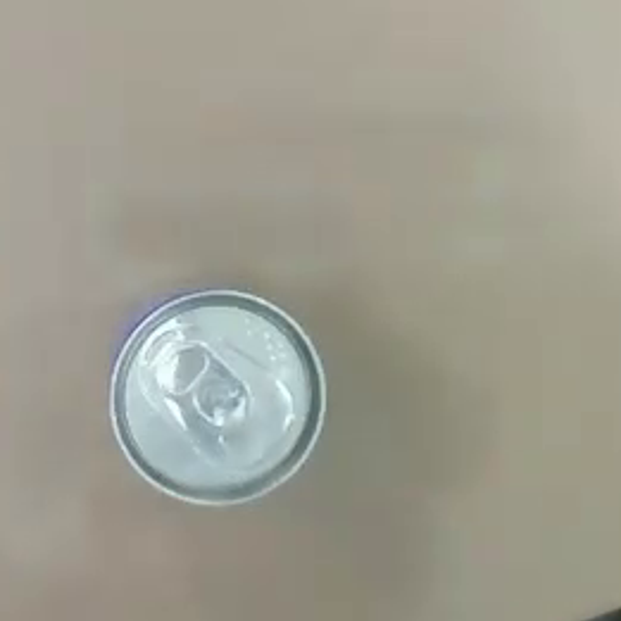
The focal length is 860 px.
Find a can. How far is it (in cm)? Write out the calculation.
Location: (217, 386)
Edge pixels: (110, 396), (324, 396)
Apparent size = 324 - 110 = 214 px
Actual size: about 5.2 cm
Distance = focal length * actual size / apparent size = 860 * 5.2 / 214 = 20.9 cm
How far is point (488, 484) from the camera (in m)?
0.372
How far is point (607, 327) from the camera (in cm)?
37.5
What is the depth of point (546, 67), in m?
0.345
